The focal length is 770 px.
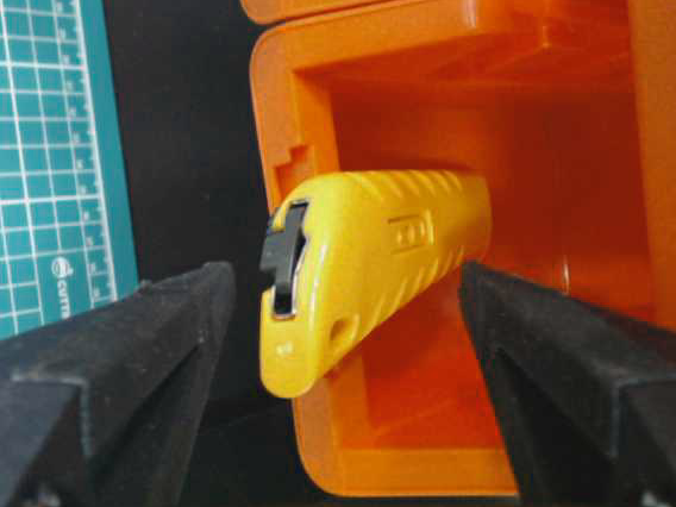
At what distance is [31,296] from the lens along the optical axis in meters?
0.269

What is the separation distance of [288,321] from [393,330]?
91 mm

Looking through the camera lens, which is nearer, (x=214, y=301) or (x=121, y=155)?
(x=214, y=301)

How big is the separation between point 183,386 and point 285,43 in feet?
0.237

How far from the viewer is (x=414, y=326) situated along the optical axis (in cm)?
23.3

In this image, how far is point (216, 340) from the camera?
14.1 cm

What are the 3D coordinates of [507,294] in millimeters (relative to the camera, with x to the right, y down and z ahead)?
(28, 7, 127)

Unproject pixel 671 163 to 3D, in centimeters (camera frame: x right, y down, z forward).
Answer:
(5.1, -1.4, 11.9)

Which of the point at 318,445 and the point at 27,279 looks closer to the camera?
the point at 318,445

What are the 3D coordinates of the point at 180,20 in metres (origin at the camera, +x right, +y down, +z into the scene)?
(-0.063, -0.093, 0.308)

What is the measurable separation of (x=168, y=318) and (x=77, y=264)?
18.1 cm

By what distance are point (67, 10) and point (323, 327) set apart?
0.638 feet

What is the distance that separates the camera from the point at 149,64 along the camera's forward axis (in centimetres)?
29.9

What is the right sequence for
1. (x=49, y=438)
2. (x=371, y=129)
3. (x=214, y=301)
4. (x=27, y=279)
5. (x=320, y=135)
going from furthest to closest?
(x=27, y=279) → (x=371, y=129) → (x=320, y=135) → (x=214, y=301) → (x=49, y=438)

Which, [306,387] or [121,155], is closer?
[306,387]

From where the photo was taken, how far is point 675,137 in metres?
0.117

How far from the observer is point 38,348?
98mm

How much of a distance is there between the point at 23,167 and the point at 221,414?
12.8cm

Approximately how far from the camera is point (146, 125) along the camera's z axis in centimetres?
29.9

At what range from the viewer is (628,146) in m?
0.267

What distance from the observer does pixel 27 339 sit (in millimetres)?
102

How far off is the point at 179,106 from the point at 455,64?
163 millimetres

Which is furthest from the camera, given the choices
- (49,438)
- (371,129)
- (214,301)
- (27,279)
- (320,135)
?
(27,279)
